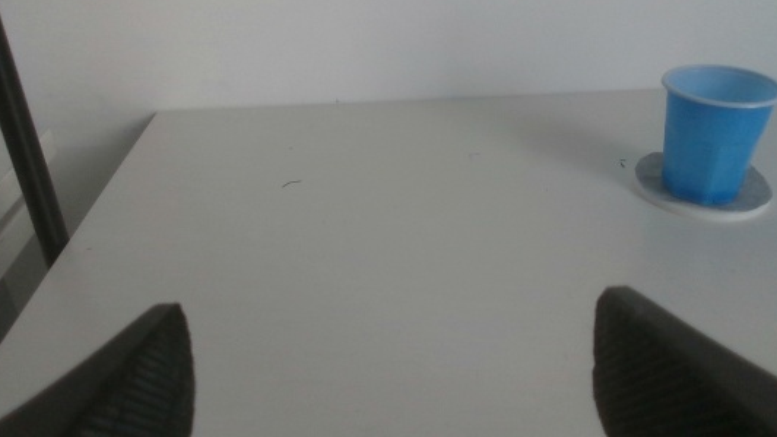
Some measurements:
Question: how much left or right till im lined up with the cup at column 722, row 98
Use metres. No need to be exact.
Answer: Right 0.23 m

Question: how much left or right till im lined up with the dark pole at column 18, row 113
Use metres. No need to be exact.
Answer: Left 0.23 m

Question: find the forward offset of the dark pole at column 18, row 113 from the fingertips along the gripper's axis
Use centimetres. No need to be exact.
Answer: Approx. 31 cm

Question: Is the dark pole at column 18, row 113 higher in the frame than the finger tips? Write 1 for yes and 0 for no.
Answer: 1

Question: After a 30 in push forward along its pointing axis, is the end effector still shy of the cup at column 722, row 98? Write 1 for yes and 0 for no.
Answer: 0

